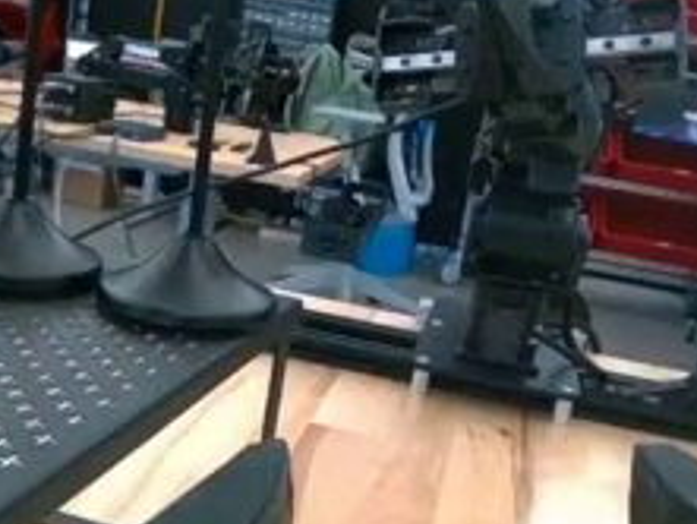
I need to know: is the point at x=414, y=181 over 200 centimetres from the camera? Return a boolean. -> true
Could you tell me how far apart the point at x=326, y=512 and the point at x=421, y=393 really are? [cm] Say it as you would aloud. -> twenty-two centimetres
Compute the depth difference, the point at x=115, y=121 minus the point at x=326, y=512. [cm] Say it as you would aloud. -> one hundred eighty-three centimetres
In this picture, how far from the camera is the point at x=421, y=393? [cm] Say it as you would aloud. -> seventy-six centimetres
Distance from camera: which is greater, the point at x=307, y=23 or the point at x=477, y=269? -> the point at x=307, y=23
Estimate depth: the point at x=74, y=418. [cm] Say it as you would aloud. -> thirty centimetres
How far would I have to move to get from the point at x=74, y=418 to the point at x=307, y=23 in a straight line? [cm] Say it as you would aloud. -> four hundred eighty-nine centimetres
